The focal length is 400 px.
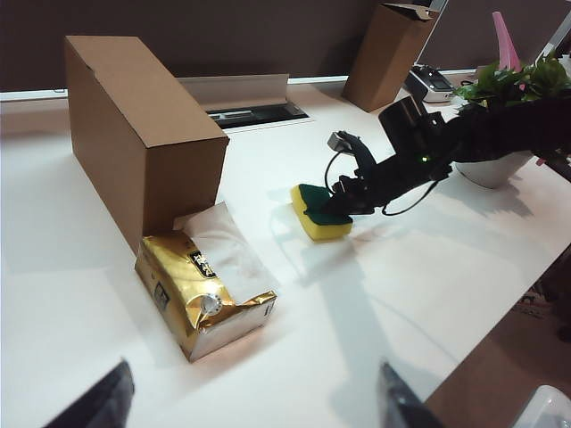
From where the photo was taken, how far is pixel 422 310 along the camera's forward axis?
1.910 feet

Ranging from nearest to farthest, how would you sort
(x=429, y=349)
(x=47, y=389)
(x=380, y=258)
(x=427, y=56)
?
(x=47, y=389)
(x=429, y=349)
(x=380, y=258)
(x=427, y=56)

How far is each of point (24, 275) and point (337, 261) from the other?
391 mm

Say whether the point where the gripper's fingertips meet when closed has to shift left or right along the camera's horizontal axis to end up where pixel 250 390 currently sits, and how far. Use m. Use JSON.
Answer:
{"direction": "left", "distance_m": 0.035}

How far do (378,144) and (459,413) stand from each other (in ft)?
3.31

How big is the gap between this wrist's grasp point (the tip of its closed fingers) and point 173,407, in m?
0.34

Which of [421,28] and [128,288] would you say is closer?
[128,288]

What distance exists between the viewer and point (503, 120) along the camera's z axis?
458mm

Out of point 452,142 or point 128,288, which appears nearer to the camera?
point 128,288

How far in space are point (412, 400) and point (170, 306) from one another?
0.37m

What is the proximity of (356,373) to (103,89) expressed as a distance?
42.1 centimetres

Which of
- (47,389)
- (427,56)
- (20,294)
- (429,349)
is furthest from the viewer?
(427,56)

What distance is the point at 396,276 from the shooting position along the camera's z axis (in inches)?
24.36

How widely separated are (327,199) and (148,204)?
0.31 meters

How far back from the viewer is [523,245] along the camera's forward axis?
2.646ft

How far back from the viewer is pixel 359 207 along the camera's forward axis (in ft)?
1.96

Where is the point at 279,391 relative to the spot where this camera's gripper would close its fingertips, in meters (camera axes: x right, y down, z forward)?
(-0.005, 0.148, 0.331)

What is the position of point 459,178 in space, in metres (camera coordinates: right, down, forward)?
(0.384, -0.084, 0.942)

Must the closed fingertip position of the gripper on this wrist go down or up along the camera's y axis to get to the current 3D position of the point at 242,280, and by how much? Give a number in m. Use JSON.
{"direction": "down", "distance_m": 0.034}

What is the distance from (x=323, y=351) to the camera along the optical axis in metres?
0.48

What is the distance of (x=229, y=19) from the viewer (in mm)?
779

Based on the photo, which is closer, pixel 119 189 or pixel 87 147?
pixel 119 189

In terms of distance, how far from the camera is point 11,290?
41.8 cm

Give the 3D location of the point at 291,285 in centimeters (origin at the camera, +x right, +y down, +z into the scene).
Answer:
(-0.3, 9.5, 54.0)

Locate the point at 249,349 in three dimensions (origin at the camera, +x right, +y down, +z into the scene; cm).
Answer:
(-4.9, 15.0, 45.1)

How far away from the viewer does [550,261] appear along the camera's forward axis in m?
0.79

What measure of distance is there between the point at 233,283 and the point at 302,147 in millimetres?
452
